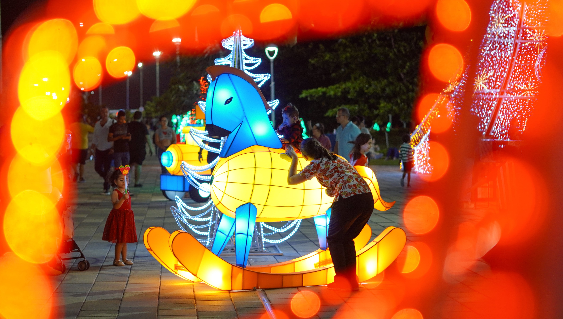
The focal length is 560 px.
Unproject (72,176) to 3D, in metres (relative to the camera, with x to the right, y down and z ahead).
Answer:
(-5.70, 0.45, 15.23)

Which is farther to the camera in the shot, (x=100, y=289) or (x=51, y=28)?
(x=51, y=28)

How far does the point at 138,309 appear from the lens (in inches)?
177

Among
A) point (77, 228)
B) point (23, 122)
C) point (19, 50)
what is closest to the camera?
point (23, 122)

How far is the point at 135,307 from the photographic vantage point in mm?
4551

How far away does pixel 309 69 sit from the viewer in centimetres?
2884

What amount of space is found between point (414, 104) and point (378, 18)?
57.8 feet

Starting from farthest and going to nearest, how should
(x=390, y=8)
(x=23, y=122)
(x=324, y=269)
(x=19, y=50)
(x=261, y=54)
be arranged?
1. (x=261, y=54)
2. (x=19, y=50)
3. (x=23, y=122)
4. (x=324, y=269)
5. (x=390, y=8)

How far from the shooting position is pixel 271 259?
649cm

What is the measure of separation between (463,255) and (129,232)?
3.68 m

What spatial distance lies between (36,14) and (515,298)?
8.85 meters

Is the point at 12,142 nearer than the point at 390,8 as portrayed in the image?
No

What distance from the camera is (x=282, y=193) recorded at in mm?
5133

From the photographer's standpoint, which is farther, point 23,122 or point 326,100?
point 326,100

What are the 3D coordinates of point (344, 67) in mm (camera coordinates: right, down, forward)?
(2802, -4095, 24984)

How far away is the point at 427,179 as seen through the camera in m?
4.22

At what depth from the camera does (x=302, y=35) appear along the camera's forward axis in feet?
31.3

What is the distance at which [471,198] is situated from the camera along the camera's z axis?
10414mm

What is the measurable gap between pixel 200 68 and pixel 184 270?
1880 cm

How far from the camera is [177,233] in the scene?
4715 millimetres

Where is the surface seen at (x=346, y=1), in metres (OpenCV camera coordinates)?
(0.60, -1.46, 5.19)

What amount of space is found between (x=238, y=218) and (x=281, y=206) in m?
0.41

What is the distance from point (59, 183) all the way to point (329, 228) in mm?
4816
